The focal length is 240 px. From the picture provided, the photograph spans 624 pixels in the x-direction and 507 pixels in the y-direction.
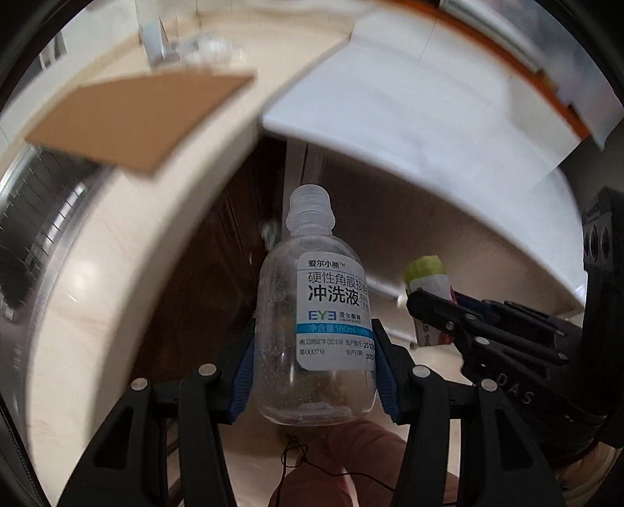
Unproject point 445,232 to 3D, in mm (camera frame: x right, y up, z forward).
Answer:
(171, 41, 273)

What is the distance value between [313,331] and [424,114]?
27.8 centimetres

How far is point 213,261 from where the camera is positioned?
307 mm

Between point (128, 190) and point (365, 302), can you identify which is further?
point (128, 190)

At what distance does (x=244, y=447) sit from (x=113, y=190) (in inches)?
34.59

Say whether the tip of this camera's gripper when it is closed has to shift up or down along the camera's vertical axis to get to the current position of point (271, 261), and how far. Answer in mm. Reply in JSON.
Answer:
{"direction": "up", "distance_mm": 36}

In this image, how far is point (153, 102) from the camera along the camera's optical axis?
0.165 meters

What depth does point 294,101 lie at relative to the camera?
0.631ft

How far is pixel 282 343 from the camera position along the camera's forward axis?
0.090 metres

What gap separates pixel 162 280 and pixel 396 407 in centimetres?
17.6

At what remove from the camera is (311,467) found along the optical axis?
1.565 feet

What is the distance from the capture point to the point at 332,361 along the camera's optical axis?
0.276ft

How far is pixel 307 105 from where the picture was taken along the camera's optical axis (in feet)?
0.631

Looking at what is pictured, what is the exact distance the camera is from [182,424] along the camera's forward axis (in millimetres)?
49

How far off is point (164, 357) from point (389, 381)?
265mm

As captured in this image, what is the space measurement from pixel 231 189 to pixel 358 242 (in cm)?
22.3

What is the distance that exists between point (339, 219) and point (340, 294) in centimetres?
26.8

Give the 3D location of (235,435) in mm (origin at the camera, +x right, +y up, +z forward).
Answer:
(-266, -599, 660)

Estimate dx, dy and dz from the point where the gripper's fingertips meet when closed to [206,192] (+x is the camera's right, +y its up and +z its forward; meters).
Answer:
(-0.086, 0.094, 0.047)

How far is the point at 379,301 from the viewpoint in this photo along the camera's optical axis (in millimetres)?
563

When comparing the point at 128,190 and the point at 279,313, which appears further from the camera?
the point at 128,190

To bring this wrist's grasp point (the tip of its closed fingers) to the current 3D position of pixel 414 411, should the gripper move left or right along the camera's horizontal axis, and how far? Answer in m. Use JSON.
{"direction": "right", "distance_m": 0.034}

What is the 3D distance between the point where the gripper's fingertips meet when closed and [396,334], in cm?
73.1

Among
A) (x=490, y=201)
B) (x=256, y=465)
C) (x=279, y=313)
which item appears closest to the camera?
(x=279, y=313)

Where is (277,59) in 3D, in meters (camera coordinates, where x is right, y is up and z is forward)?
(-0.043, 0.264, 0.226)

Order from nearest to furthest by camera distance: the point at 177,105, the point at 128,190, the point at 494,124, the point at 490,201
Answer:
the point at 128,190 < the point at 177,105 < the point at 490,201 < the point at 494,124
